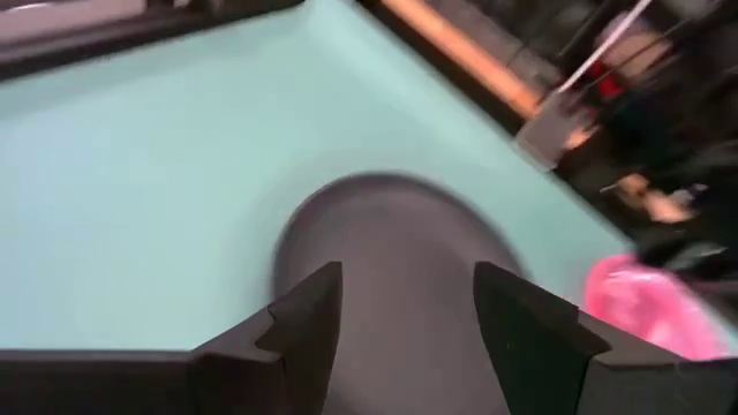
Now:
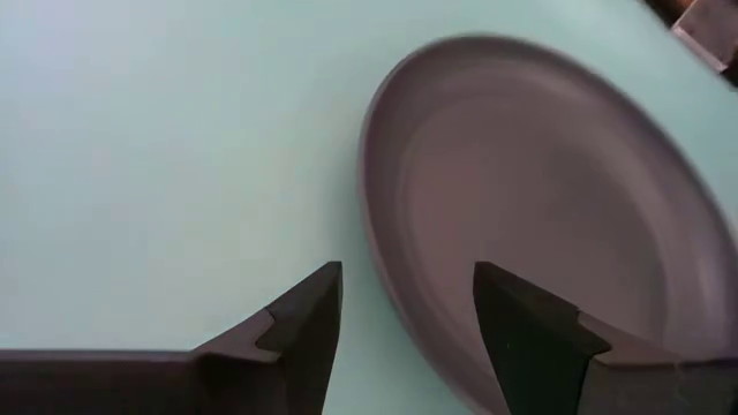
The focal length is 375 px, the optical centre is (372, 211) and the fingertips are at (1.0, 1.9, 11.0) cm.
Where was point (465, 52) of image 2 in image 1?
[359, 185]
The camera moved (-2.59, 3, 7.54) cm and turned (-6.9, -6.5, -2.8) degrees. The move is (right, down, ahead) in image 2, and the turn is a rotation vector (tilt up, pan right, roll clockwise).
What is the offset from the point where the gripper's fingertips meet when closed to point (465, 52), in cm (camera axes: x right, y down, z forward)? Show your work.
Match in image 1: (359, 185)
Lens distortion: small
With the camera's turn undone = (359, 185) rotated by (6.9, 6.5, 2.8) degrees = (404, 139)
Disparity in y = 139 - 52 = 87 px
Pixels from centre = 139 - 211 = -72 px
Depth = (focal length * move down - pixels from centre * move ahead) / disparity = (375 * 3 - (-72) * 7.54) / 87 = (1125 - (-542.88)) / 87 = 1667.88 / 87 = 19.2 cm
Right of the camera = (x - centre x) * depth / focal length = (465 - 372) * 19.2 / 375 = 4.8 cm
Down from the camera = (y - centre y) * depth / focal length = (52 - 211) * 19.2 / 375 = -8.1 cm
From the fingertips = (right, down, depth) - fingertips = (4.8, -8.1, 19.2) - (1.0, 1.9, 11.0) = (3.8, -10.0, 8.2) cm
If I closed now, would that point be between the fingertips? no
